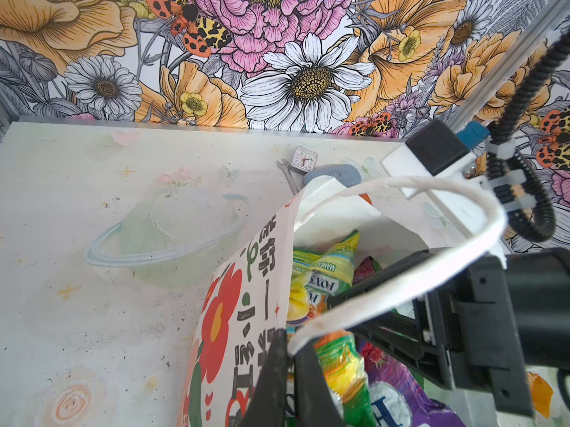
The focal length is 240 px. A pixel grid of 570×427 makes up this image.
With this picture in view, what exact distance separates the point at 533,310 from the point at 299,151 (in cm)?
51.7

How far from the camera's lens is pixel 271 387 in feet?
0.22

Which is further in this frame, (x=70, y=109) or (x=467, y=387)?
(x=70, y=109)

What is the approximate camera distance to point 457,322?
13.3 cm

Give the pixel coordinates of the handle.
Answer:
(440, 259)

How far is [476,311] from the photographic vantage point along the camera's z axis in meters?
0.12

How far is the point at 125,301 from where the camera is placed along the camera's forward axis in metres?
0.36

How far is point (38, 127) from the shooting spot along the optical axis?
1.571 ft

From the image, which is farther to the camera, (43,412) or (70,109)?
(70,109)

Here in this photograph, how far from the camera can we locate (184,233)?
0.43 meters

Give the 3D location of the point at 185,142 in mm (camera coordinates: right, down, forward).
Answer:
(-226, -153, 553)

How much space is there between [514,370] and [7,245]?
1.855 ft

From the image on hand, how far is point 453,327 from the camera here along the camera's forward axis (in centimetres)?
13.2

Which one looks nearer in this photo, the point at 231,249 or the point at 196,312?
the point at 196,312

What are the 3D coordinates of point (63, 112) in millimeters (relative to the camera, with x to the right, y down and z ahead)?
(-474, -204, 523)

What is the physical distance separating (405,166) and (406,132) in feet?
2.58

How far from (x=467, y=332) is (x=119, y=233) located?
0.47 metres

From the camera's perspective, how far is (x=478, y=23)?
566mm
